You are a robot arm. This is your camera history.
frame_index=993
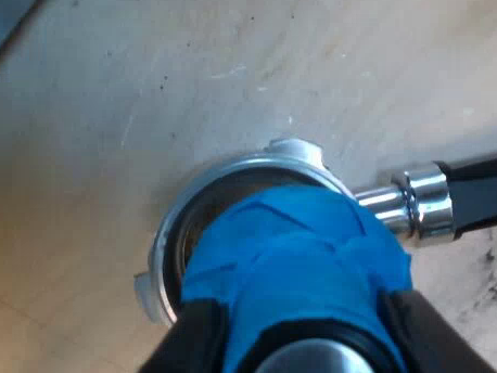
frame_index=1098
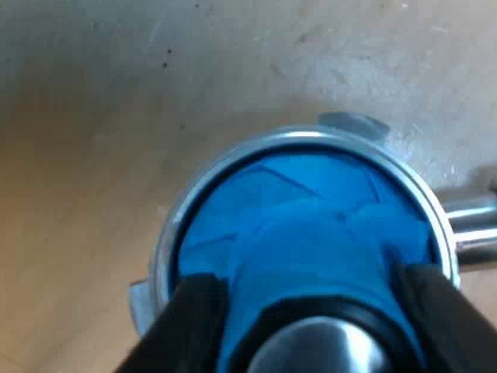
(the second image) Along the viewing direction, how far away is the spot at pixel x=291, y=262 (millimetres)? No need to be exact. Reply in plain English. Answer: Relative to the camera, the spot at pixel x=291, y=262 sits at a depth of 100 mm.
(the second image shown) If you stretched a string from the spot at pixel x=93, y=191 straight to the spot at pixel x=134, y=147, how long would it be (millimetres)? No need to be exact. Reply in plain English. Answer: The straight-line distance between the spot at pixel x=93, y=191 and the spot at pixel x=134, y=147 is 14 mm.
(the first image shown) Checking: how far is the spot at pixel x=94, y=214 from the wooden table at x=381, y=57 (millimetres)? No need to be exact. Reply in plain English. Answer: The vector from the spot at pixel x=94, y=214 to the wooden table at x=381, y=57 has a length of 106 mm.
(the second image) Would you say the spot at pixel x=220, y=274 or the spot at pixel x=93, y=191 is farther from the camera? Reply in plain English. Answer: As for the spot at pixel x=220, y=274 and the spot at pixel x=93, y=191, the farther away is the spot at pixel x=93, y=191.
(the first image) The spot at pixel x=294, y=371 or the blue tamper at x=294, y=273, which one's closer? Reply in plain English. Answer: In the depth comparison of the blue tamper at x=294, y=273 and the spot at pixel x=294, y=371, the closer one is the spot at pixel x=294, y=371.
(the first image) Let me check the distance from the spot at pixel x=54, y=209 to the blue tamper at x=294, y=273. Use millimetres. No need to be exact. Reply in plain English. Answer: The blue tamper at x=294, y=273 lies at a distance from the spot at pixel x=54, y=209 of about 115 mm.
